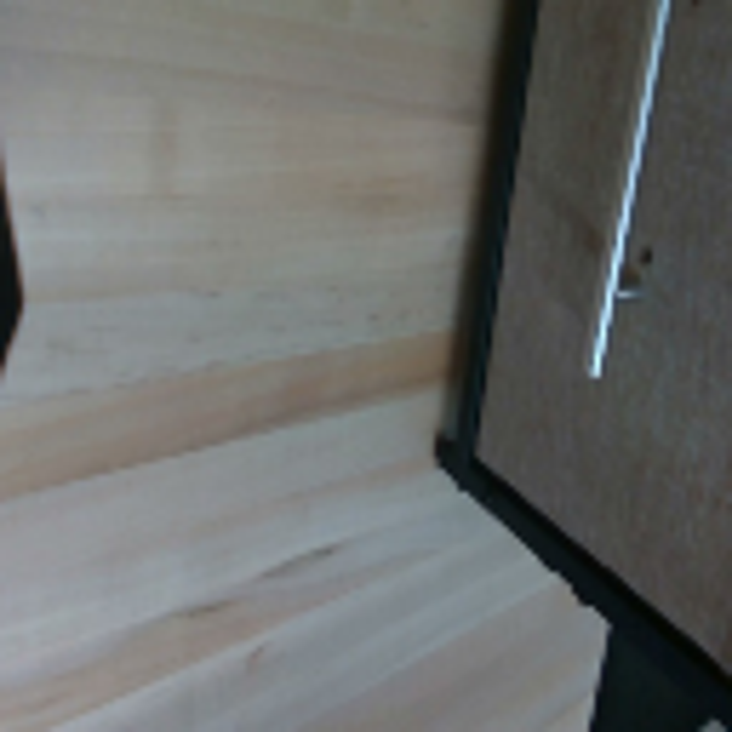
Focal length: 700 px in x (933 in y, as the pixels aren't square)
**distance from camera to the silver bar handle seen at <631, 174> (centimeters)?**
Estimated at 42.6 centimeters.

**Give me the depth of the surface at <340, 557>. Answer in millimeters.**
Approximately 511 millimeters.

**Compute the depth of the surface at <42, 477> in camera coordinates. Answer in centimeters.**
Somewhere near 36.3 centimeters.

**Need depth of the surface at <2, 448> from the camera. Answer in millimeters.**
Roughly 348 millimeters.

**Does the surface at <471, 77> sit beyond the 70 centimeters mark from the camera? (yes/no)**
no

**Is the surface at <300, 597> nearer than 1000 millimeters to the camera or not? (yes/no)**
yes

